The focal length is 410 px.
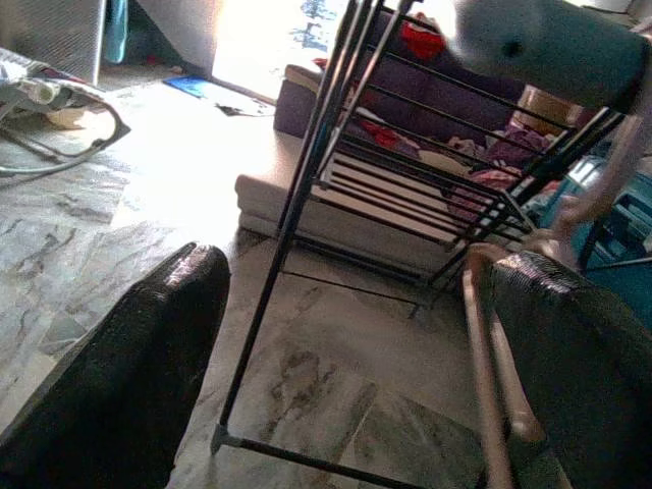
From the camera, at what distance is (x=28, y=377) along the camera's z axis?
753mm

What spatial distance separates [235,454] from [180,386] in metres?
0.789

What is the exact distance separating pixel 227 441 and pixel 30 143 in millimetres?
1234

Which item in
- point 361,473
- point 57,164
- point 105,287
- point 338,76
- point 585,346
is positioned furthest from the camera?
point 57,164

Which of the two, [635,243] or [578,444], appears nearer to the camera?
[578,444]

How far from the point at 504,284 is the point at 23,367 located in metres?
0.929

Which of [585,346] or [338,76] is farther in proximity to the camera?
[338,76]

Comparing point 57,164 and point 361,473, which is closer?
point 361,473

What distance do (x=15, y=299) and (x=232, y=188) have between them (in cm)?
83.2

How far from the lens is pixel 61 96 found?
1.244 m

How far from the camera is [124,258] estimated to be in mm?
1080

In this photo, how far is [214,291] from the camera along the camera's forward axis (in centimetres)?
9.1

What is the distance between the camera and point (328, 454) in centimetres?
82.6

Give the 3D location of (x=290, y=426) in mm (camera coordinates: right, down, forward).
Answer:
(-73, 381, 849)

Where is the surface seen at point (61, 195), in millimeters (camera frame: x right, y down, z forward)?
(-778, -137, 1208)

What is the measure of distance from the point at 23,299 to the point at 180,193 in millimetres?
642

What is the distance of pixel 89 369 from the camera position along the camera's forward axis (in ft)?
0.189

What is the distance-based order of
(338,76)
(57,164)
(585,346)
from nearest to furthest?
(585,346), (338,76), (57,164)

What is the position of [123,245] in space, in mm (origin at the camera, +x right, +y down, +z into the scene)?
(-550, 10, 1118)

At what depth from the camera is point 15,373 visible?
0.751 m

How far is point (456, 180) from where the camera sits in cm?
92.9

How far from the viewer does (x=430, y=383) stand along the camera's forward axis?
108.0 cm

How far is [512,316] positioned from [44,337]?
0.969 m
